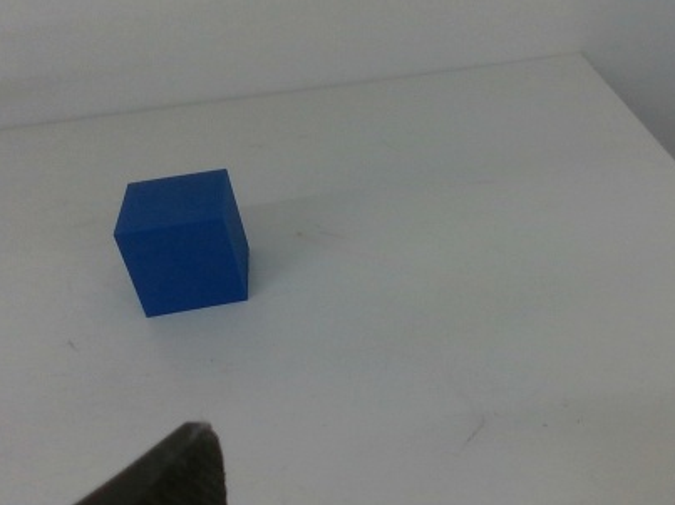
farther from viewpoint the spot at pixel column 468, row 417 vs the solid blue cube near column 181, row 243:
the solid blue cube near column 181, row 243
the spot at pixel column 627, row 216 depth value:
41 centimeters
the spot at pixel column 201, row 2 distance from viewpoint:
59 centimeters
